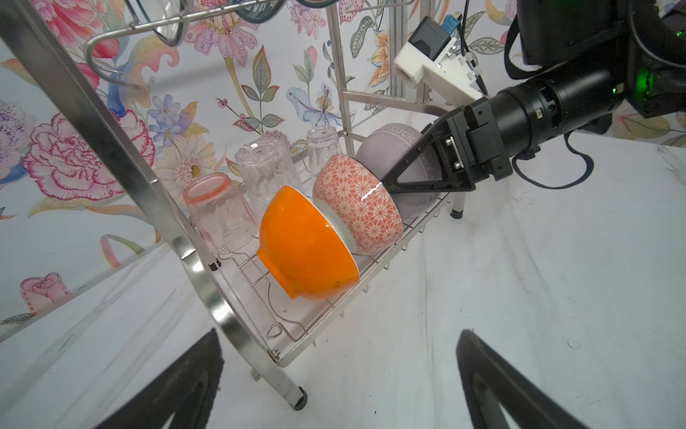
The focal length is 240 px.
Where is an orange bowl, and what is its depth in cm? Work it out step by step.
Position in the image: (304, 245)
Opposite edges: (267, 207), (336, 294)
Apparent size = √((336 - 267)² + (294 - 207)²) = 111 px
Real size ≈ 10.0 cm
Depth = focal length × real size / apparent size = 240 × 10.0 / 111 = 21.6 cm
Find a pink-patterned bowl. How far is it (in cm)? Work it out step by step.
Position in the image: (356, 200)
Opposite edges: (326, 162), (389, 246)
Apparent size = √((389 - 326)² + (246 - 162)²) = 105 px
Real size ≈ 10.4 cm
Depth = focal length × real size / apparent size = 240 × 10.4 / 105 = 23.8 cm
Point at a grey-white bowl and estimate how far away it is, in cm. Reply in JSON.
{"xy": [382, 148], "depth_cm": 26.7}
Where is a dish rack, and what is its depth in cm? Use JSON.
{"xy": [122, 156], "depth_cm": 13.2}
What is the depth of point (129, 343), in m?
0.302
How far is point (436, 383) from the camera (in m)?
0.223
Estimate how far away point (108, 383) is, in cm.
27.1
